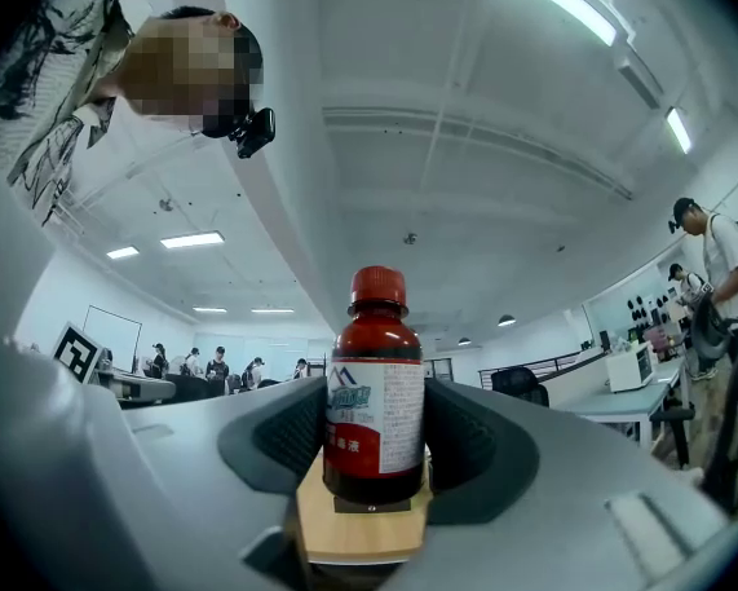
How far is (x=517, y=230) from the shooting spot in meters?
3.16

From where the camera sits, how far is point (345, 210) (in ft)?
9.41

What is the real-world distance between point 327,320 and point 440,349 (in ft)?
18.14

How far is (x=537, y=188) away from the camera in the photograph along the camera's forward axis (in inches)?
87.31

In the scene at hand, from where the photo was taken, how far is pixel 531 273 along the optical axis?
14.772 ft

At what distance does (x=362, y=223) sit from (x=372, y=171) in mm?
984

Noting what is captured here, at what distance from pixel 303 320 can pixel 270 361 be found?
5.344ft

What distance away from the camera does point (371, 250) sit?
12.628 feet

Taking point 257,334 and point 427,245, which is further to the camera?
point 257,334

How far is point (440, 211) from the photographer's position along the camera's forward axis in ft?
9.47

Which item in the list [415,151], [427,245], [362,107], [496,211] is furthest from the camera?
[427,245]

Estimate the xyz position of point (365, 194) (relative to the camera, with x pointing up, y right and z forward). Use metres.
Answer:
(1.458, -0.067, 2.619)

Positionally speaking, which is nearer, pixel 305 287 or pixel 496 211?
pixel 305 287

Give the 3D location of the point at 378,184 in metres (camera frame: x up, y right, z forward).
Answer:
(1.535, 0.114, 2.455)

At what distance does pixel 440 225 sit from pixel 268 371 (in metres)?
6.01

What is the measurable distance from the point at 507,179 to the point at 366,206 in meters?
2.18

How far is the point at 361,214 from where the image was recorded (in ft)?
9.71

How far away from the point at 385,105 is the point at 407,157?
79.4 centimetres

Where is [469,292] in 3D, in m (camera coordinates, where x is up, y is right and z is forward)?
(0.062, 3.128, 5.614)

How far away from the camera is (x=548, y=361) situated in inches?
168.13

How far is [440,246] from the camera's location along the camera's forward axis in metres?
3.72

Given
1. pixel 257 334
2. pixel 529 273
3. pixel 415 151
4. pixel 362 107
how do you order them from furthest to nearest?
pixel 257 334 → pixel 529 273 → pixel 415 151 → pixel 362 107

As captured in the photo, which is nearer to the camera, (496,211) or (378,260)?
(496,211)
